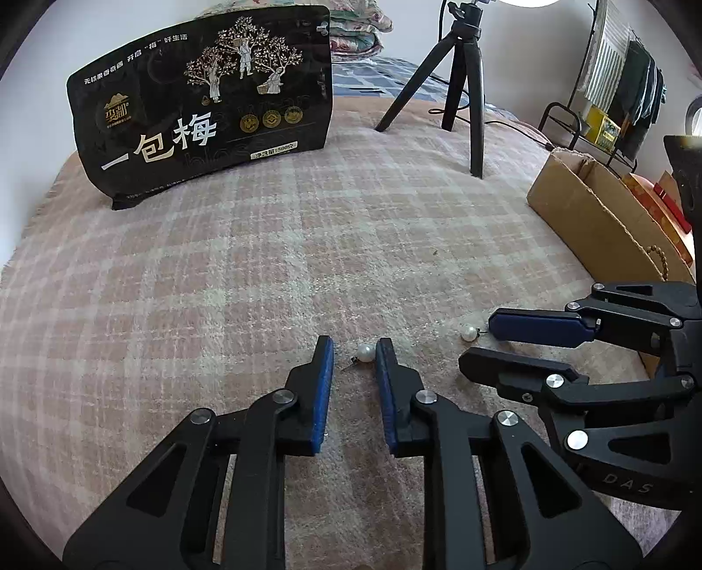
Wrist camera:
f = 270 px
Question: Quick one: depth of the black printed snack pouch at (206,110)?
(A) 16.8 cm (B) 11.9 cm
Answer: (A) 16.8 cm

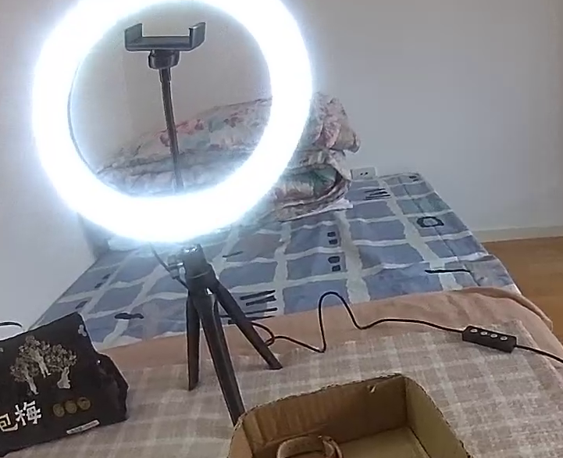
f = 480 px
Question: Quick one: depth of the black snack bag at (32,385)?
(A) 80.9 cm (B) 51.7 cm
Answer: (B) 51.7 cm

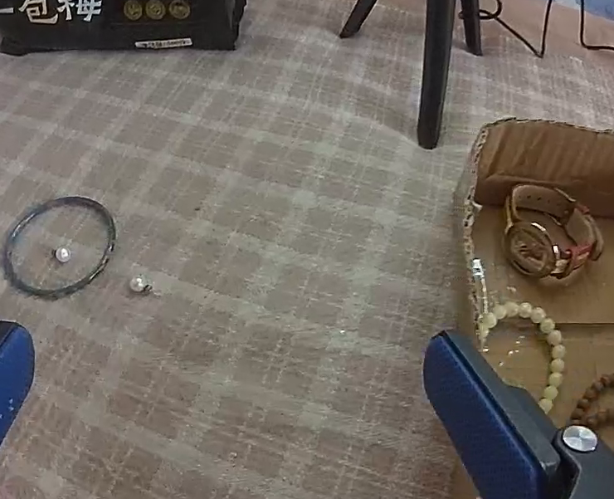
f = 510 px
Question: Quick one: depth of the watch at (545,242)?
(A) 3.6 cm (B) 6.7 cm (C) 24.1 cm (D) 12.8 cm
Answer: (C) 24.1 cm

